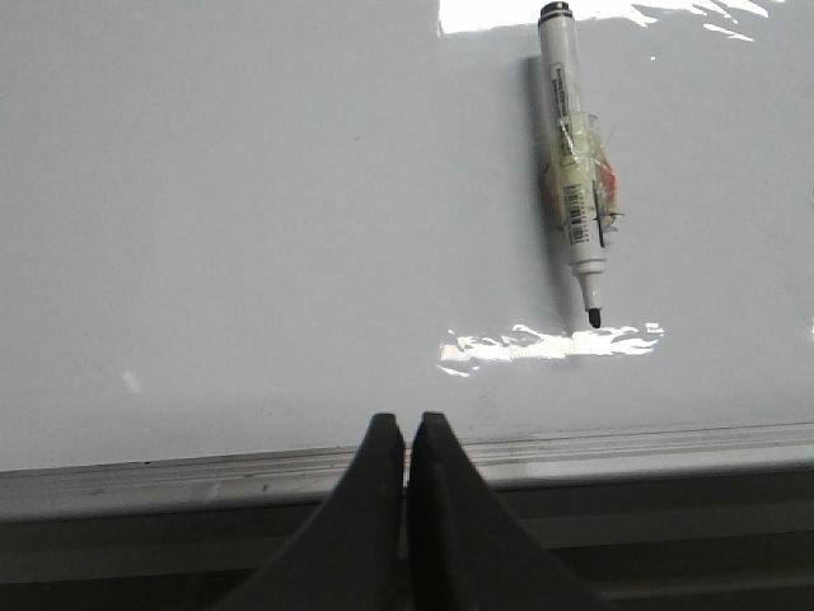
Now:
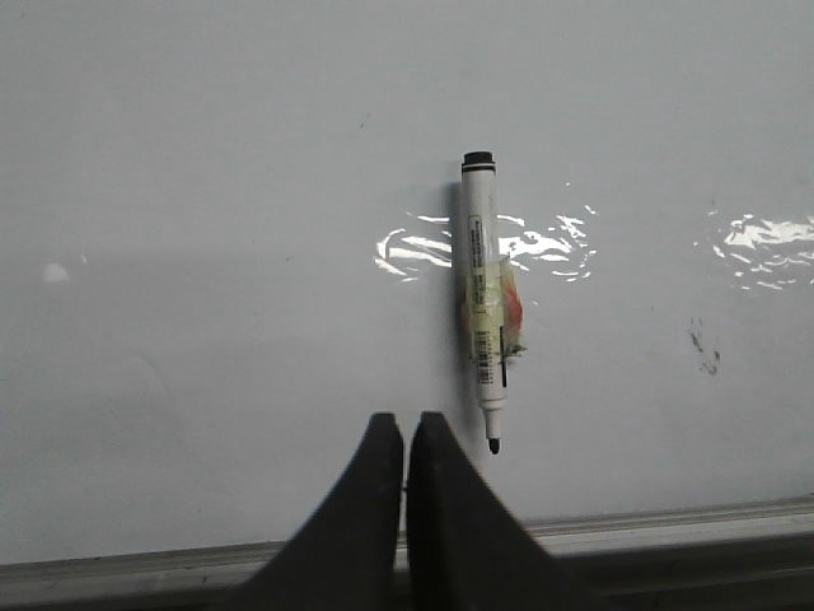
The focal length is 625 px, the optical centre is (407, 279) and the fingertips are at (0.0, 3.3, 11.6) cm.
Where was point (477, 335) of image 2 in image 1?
[566, 191]
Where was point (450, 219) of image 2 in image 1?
[527, 93]
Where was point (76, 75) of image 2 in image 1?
out of view
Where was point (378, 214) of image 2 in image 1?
[448, 91]
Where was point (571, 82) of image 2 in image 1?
out of view
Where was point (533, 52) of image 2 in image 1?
out of view
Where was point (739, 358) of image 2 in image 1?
out of view
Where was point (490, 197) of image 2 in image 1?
[571, 44]
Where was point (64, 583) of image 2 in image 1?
[108, 489]
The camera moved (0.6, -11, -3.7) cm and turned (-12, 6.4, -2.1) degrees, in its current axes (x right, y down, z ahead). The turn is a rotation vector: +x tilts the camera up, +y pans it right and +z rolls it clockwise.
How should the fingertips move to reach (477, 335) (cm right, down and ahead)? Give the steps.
Match in image 1: (566, 191)
Lens distortion: small
Without the rotation = (566, 191) rotated by (12, -6.4, 2.1) degrees = (505, 60)
Parallax in y = 60 − 335 = -275 px
Pixels from centre = 60 − 279 = -219 px
Depth = (focal length × move down − pixels from centre × move ahead) / parallax = (625 × (-11) − (-219) × (-3.7)) / (-275) = (-6875 − 810.3) / (-275) = -7685.3 / (-275) = 27.9 cm
Right of the camera = (x − centre x) × depth / focal length = (477 − 407) × 27.9 / 625 = 3.1 cm
Down from the camera = (y − centre y) × depth / focal length = (335 − 279) × 27.9 / 625 = 2.5 cm
Offset = (right, down, depth) − fingertips = (3.1, 2.5, 27.9) − (0.0, 3.3, 11.6) = (3.1, -0.8, 16.3) cm
Would the fingertips close on that exact spot? no
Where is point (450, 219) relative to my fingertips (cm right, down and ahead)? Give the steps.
Match in image 1: (527, 93)
Lens distortion: small
Without the rotation = (527, 93) rotated by (12, -6.4, 2.1) degrees = (473, -53)
Parallax in y = -53 − 219 = -272 px
Pixels from centre = -53 − 279 = -332 px
Depth = (focal length × move down − pixels from centre × move ahead) / parallax = (625 × (-11) − (-332) × (-3.7)) / (-272) = (-6875 − 1228.4) / (-272) = -8103.4 / (-272) = 29.8 cm
Right of the camera = (x − centre x) × depth / focal length = (450 − 407) × 29.8 / 625 = 2.1 cm
Down from the camera = (y − centre y) × depth / focal length = (219 − 279) × 29.8 / 625 = -2.9 cm
Offset = (right, down, depth) − fingertips = (2.1, -2.9, 29.8) − (0.0, 3.3, 11.6) = (2.1, -6.2, 18.2) cm
Would the fingertips close on that exact spot? no
